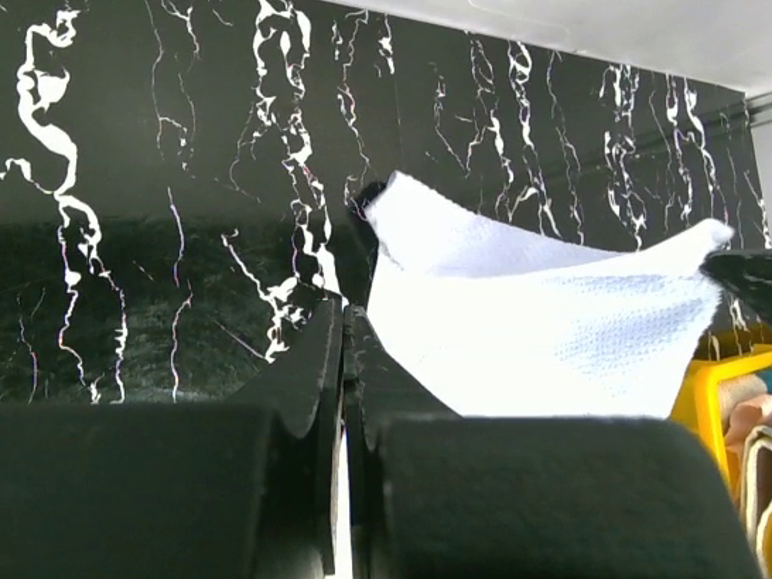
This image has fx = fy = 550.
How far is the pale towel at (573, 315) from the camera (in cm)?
29.8
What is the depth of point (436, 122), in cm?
40.0
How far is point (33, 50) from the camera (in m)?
0.275
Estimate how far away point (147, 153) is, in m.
0.297
